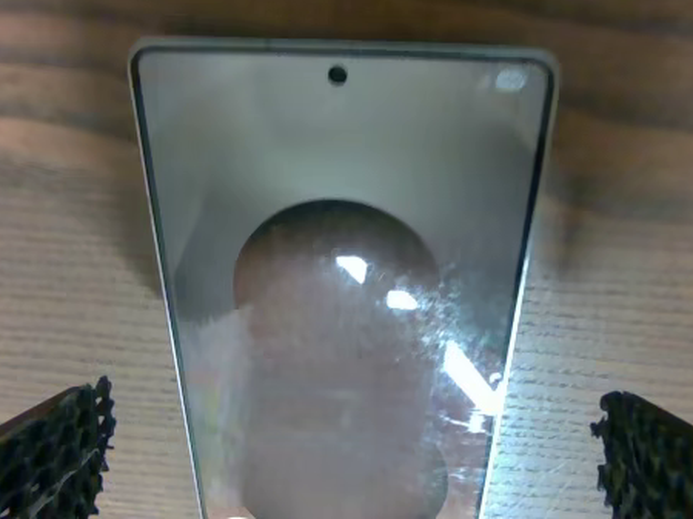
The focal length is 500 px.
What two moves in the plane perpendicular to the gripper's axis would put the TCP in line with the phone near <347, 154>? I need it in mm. left by 3 millimeters / up by 45 millimeters
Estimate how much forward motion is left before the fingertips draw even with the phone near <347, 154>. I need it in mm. 24 millimeters
